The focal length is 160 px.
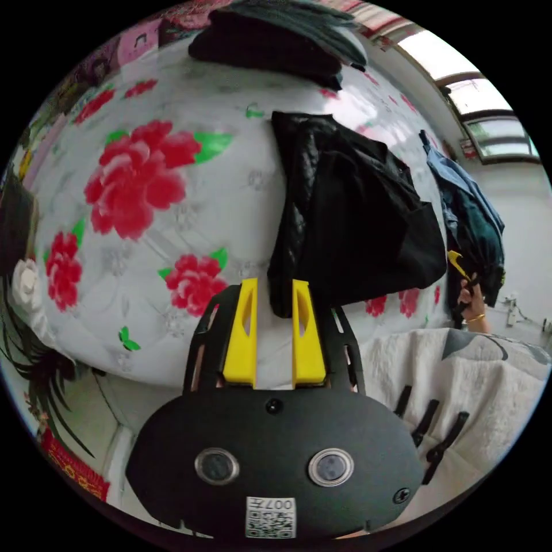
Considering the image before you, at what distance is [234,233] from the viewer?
22.4 centimetres

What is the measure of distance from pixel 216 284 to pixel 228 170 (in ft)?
0.58

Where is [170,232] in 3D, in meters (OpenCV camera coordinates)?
(-0.153, -0.069, 0.192)

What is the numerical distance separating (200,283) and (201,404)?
0.19m

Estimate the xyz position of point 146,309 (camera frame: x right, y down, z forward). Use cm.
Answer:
(-19.1, 4.0, 18.5)

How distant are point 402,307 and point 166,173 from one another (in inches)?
23.90

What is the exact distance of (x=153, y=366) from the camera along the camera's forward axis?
7.33 inches

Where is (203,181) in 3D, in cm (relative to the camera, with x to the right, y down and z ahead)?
(-11.1, -14.8, 19.9)

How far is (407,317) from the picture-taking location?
1.274ft

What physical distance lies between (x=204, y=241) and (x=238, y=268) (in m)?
0.06

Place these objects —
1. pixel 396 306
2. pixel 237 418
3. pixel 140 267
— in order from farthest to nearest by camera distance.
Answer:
pixel 396 306
pixel 140 267
pixel 237 418

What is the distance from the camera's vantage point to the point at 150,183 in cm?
17.0

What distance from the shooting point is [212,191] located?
20.6cm

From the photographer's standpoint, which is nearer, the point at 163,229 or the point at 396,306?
the point at 163,229

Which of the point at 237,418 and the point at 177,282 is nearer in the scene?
the point at 237,418

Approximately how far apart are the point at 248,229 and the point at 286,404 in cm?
22.4

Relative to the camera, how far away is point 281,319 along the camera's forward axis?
0.828 feet

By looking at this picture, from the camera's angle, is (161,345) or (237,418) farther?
(161,345)

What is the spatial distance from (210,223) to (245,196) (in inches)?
2.64

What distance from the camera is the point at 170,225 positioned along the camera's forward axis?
0.19m

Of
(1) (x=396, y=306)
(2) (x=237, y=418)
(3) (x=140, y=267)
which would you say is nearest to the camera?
(2) (x=237, y=418)

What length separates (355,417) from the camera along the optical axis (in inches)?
1.61

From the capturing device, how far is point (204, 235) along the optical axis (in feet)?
0.69
